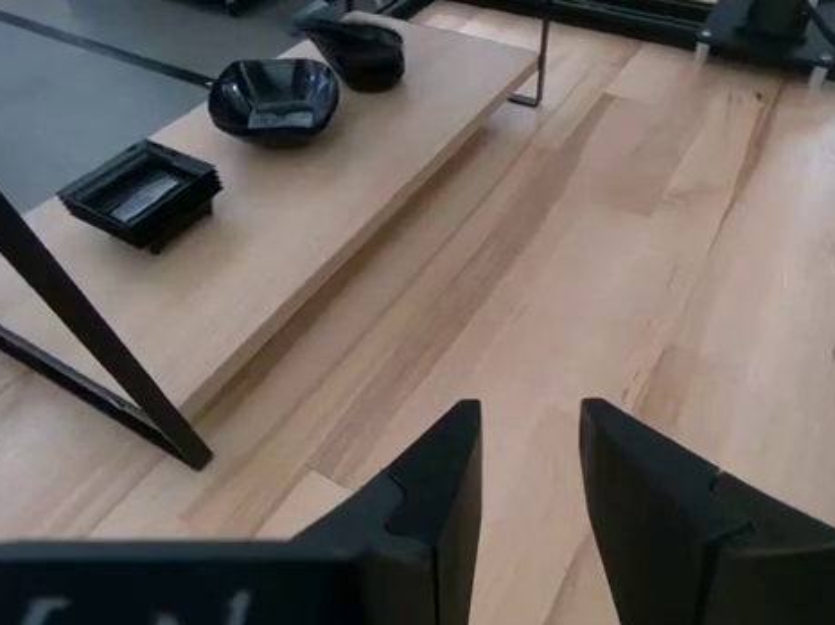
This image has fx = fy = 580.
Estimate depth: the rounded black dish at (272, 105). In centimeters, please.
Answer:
38.9
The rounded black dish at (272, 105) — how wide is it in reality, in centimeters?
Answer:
8.5
